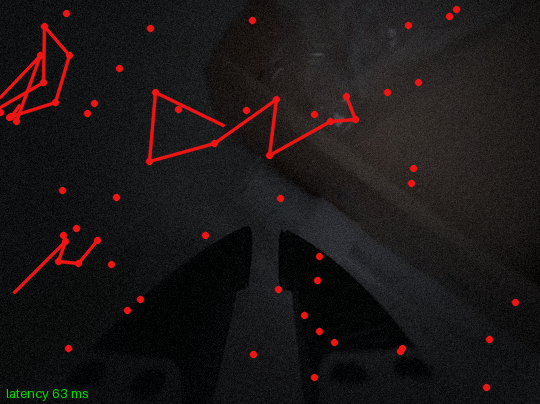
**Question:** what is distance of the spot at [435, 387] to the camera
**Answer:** 73mm

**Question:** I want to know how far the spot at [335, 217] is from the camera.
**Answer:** 167mm

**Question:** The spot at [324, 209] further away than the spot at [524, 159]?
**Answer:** Nope

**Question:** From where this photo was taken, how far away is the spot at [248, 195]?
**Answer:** 169mm

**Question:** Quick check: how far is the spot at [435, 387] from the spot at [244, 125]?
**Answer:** 112mm

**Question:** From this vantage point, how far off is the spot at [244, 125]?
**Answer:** 152mm

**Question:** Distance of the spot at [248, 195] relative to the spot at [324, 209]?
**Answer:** 34mm

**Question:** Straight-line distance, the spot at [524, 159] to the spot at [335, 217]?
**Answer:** 116mm

